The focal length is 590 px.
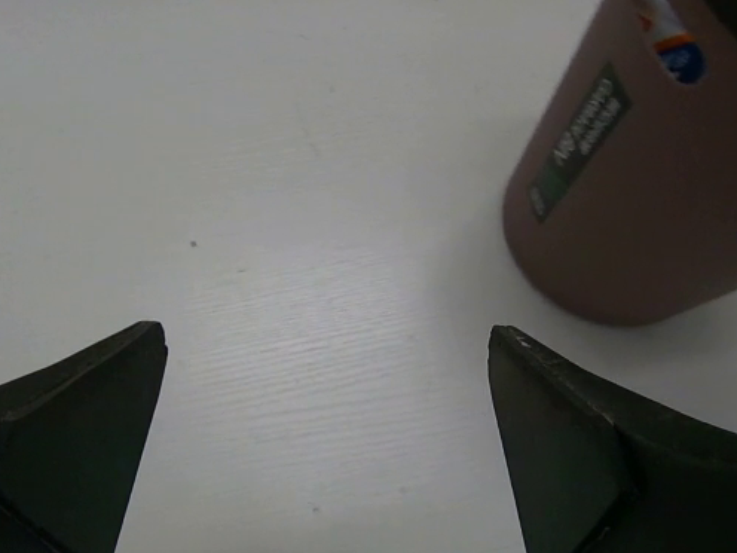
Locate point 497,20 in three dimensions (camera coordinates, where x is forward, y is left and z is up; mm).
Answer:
(510, -112, 224)

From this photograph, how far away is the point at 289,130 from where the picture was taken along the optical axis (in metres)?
0.444

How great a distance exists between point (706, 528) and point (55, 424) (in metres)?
0.093

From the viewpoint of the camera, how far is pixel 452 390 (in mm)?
384

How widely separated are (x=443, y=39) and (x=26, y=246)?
1.196 feet

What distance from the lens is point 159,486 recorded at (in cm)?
34.2

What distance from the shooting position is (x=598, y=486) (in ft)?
0.282

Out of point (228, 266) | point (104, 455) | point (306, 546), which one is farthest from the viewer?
point (228, 266)

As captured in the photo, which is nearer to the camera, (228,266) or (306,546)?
(306,546)

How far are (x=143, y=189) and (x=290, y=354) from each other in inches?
6.36

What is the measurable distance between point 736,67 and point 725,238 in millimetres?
93

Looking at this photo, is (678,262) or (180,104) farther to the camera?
(180,104)

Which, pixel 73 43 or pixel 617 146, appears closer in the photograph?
pixel 617 146

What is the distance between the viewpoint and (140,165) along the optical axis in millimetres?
419

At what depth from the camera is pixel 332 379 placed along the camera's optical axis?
378 millimetres

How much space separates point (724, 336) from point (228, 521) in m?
0.359

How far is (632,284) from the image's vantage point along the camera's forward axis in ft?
1.127

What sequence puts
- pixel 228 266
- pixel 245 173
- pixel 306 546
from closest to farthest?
1. pixel 306 546
2. pixel 228 266
3. pixel 245 173

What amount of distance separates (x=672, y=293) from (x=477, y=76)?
24.1cm

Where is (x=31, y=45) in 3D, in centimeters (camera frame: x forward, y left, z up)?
(44.8, 26.8, 18.4)

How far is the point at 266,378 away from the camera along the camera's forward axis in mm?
373

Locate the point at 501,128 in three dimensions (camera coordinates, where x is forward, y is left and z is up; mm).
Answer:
(466, -105, 117)

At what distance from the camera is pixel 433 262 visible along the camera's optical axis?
417mm
